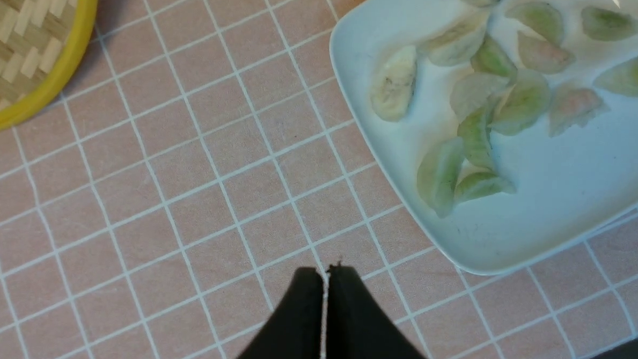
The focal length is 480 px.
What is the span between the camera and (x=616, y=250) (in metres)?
0.368

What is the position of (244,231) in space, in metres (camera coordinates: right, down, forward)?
(-0.059, 0.041, 0.384)

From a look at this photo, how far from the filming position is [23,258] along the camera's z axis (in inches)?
15.33

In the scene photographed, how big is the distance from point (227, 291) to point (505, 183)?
22.6 cm

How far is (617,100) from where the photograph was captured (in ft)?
1.246

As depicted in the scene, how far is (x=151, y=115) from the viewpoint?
40.4 centimetres

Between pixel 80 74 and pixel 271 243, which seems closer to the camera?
pixel 271 243

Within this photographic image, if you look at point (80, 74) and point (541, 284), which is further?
point (80, 74)

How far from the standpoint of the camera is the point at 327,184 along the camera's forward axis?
1.268 ft

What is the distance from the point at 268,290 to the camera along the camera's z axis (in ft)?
1.231

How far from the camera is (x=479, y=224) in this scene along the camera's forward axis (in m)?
0.369

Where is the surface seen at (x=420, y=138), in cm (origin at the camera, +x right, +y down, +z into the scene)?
(8.0, -3.3, 38.2)

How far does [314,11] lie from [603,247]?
295mm

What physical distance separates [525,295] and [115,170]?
1.104ft

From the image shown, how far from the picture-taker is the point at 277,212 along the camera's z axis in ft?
1.264

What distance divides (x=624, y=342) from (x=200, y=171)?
13.63 inches

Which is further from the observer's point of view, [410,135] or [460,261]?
[410,135]

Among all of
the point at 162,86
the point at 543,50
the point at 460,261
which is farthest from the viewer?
the point at 162,86

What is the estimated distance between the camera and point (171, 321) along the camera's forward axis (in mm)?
375

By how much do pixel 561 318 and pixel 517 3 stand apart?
0.248 meters

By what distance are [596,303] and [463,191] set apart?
12.8cm

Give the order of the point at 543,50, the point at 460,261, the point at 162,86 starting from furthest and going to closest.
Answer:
the point at 162,86, the point at 543,50, the point at 460,261

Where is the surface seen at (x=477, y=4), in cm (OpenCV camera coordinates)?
(12.8, -14.3, 39.7)
